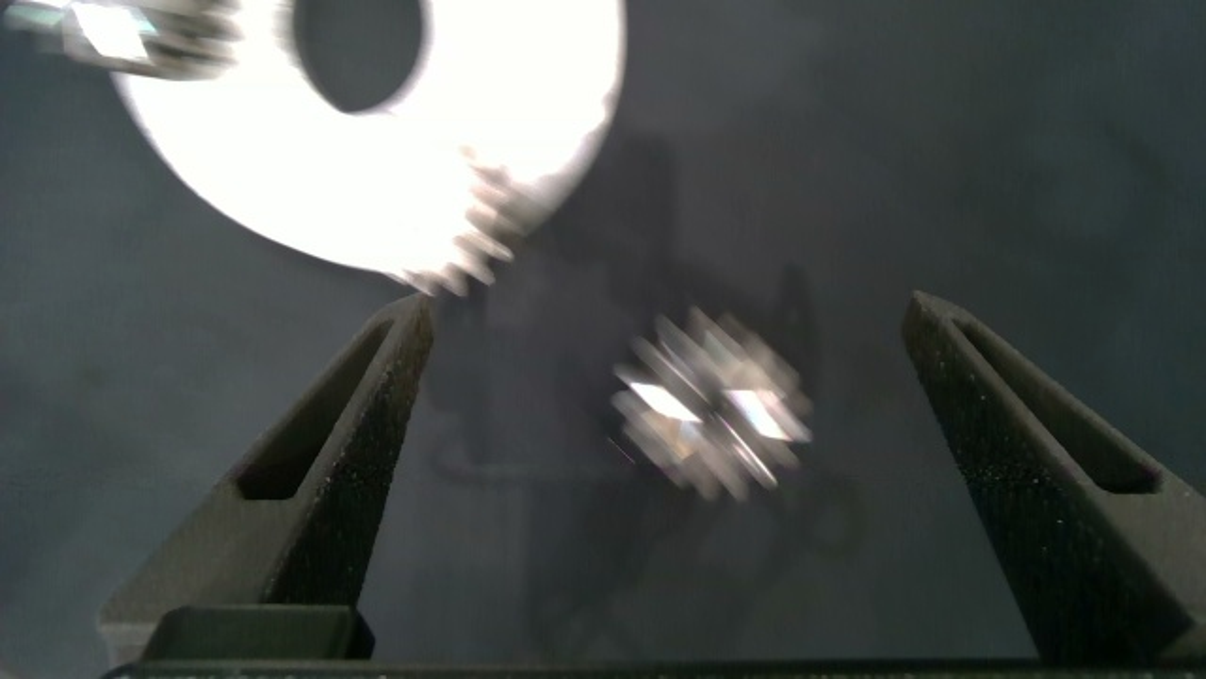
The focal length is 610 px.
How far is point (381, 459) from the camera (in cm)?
9.9
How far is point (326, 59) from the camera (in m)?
0.18
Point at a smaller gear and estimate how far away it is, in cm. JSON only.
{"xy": [713, 406], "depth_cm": 21.2}
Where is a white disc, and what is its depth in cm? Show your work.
Location: (345, 185)
Opposite edges: (151, 139), (600, 139)
Size in the image = 600 − 151 = 449 px
Actual size ≈ 13.3 cm
Distance = focal length × actual size / size in the image = 610 × 13.3 / 449 = 18.1 cm
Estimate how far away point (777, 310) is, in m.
0.20
